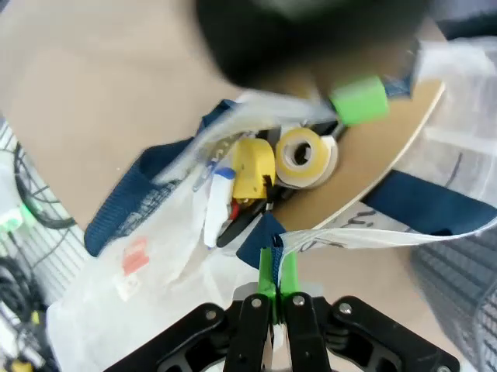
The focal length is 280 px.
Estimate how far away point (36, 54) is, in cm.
30.1
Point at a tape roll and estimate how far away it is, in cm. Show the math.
Position in the image: (306, 155)
Endpoints: (276, 158), (337, 158)
Apparent size = 337 - 276 = 61 px
Actual size ≈ 6.2 cm
Depth = focal length · actual size / apparent size = 280 · 6.2 / 61 = 28.5 cm
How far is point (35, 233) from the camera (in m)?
0.532
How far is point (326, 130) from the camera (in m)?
0.281
